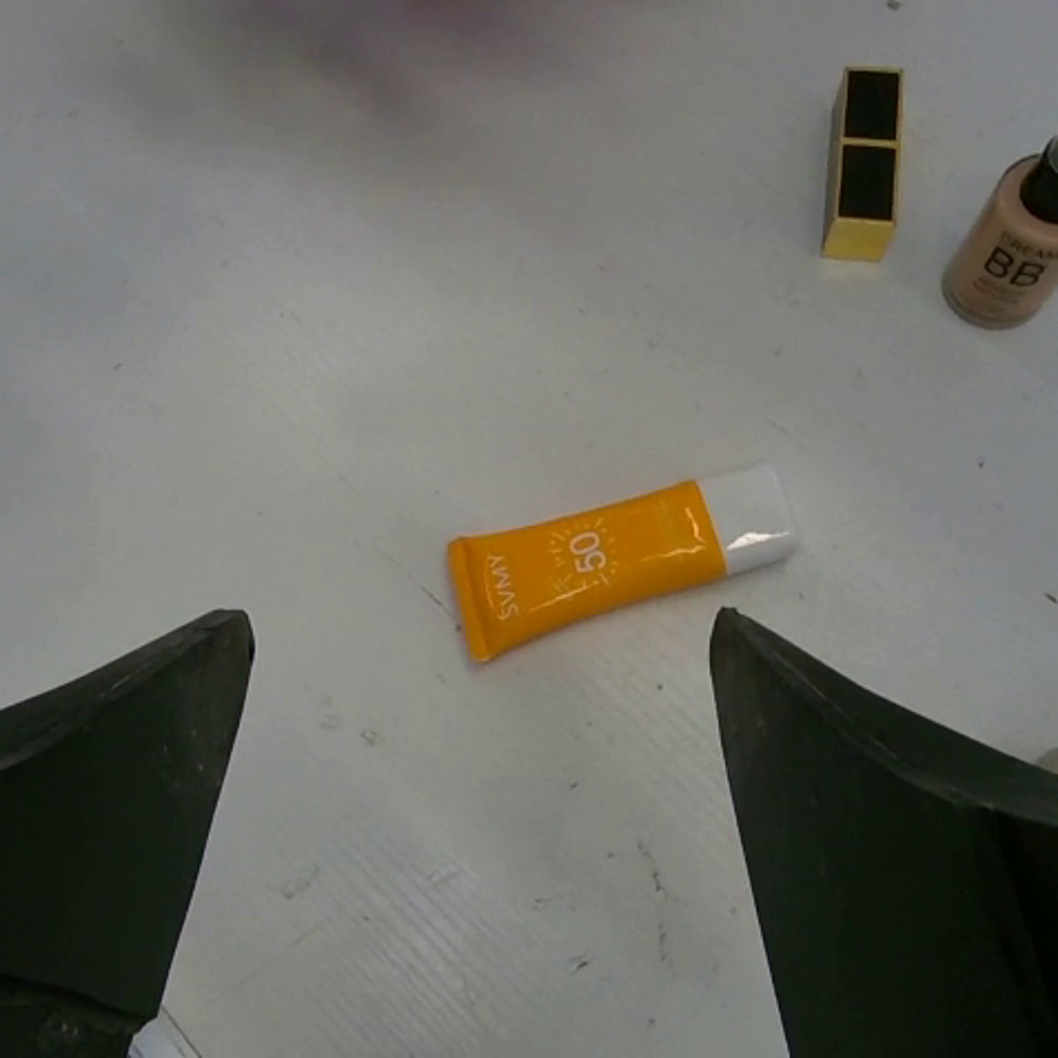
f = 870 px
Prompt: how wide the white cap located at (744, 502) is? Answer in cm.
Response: 2.6cm.

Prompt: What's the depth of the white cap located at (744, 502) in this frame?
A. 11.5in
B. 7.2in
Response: A.

